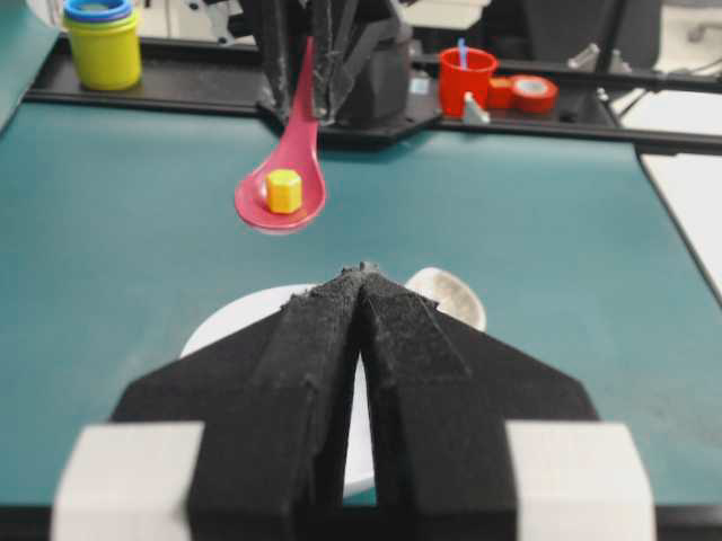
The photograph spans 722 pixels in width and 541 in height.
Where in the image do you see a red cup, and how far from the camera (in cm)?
[468,79], 79.2 cm

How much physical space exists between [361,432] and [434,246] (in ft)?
0.670

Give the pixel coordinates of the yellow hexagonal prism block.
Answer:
(284, 192)

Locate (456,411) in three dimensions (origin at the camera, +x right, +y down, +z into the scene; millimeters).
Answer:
(9, 12, 61)

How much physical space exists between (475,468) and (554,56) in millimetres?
1375

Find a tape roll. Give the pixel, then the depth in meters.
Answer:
(533, 94), 0.812 meters

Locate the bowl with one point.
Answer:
[237,322]

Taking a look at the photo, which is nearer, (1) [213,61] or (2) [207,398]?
(2) [207,398]

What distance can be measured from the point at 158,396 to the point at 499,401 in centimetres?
3.0

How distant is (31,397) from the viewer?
17.32 inches

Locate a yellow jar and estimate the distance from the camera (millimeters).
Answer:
(103, 46), 732 millimeters

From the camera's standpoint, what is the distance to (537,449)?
0.056 meters

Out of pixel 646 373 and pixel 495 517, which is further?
pixel 646 373

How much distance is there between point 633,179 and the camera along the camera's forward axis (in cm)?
70.1

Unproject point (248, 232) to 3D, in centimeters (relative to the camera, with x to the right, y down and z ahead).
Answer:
(-8.2, -2.7, 59.0)

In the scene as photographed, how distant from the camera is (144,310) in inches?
20.03

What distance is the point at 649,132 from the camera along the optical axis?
2.597 feet

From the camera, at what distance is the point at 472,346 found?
0.075 m

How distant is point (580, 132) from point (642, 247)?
0.197 metres

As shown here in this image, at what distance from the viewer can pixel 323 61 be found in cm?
26.2

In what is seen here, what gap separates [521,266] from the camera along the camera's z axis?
0.580 metres

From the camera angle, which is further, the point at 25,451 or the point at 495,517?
the point at 25,451
